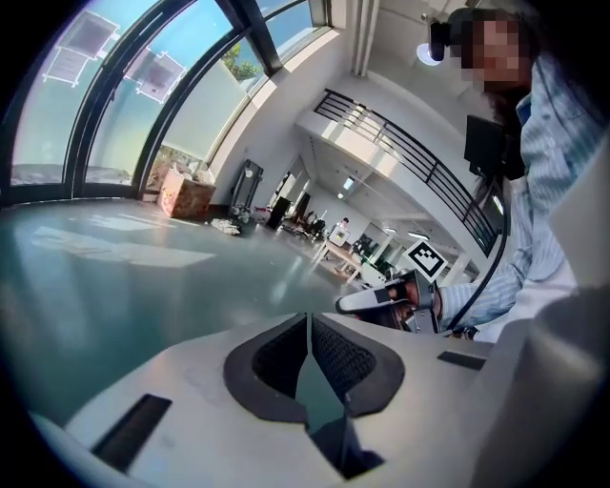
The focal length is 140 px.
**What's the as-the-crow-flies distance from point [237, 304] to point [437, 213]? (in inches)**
They're about 156.4 in apart.

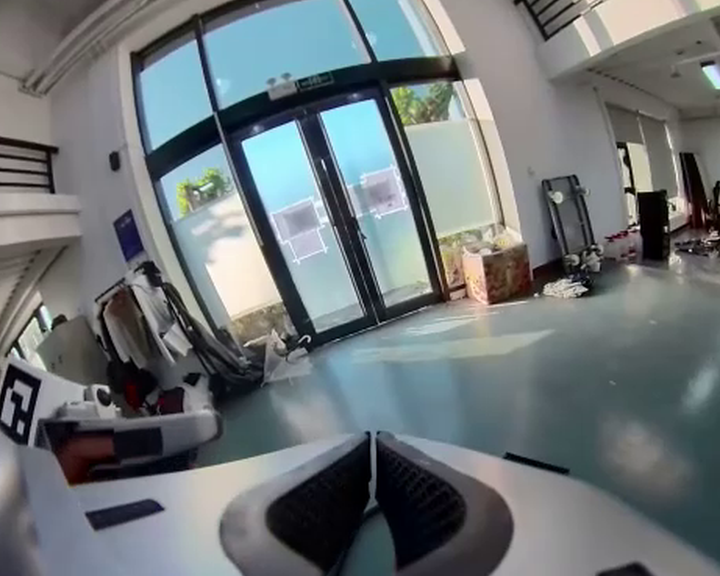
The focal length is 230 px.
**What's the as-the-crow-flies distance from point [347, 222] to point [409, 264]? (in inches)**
They're about 32.2 in apart.

